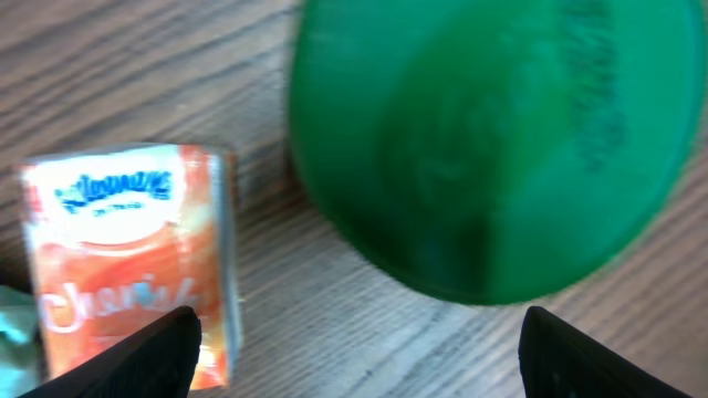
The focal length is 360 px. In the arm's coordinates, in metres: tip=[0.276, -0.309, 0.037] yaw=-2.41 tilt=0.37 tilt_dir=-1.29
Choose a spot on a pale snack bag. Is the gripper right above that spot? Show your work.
Pale snack bag: at (131, 241)
Spot straight below the gripper: (333, 273)
Error right in the image ≈ -0.060 m
Error up in the image ≈ 0.022 m
Image right, in the arm's axes = (cos(yaw), sin(yaw)) = (cos(-2.41), sin(-2.41)) = (-0.744, -0.668)
Image up, in the arm's axes = (-sin(yaw), cos(yaw)) = (0.668, -0.744)
Move = error right × image right + error up × image up = -0.060 × (-0.744, -0.668) + 0.022 × (0.668, -0.744) = (0.059, 0.024) m
New position = tip + move = (0.276, -0.309) + (0.059, 0.024) = (0.335, -0.285) m
Length of the move = √(0.059² + 0.024²) = 0.064 m
Lined up (within 0.02 m)? 0.064 ≥ 0.02, so no
